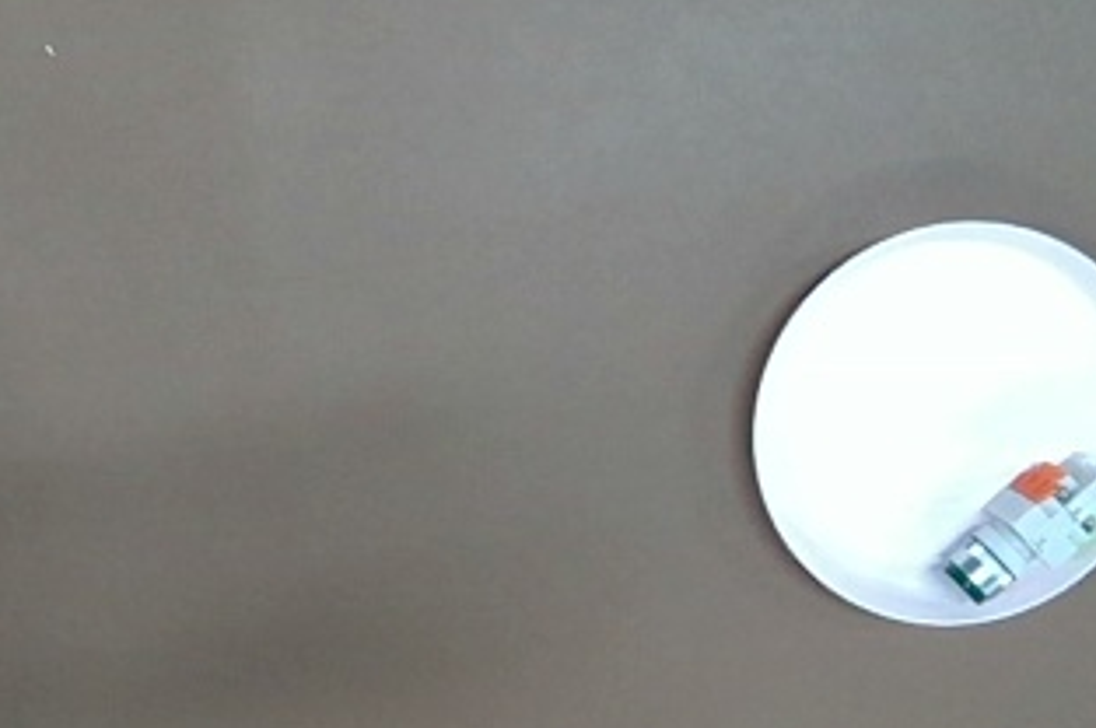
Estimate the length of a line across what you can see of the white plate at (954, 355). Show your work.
Physical size ≈ 18.3 cm
Edges: (959, 225), (959, 624)
Size in the image = 624 − 225 = 399 px
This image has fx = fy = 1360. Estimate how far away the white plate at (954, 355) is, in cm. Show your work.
Distance = focal length × physical size ÷ size in the image = 1360 × 18.3 ÷ 399 = 62.4 cm
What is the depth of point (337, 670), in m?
0.662
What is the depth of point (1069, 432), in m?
0.623
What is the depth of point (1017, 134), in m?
0.601
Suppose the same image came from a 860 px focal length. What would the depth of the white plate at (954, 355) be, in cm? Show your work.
Distance = focal length × physical size ÷ size in the image = 860 × 18.3 ÷ 399 = 39.4 cm
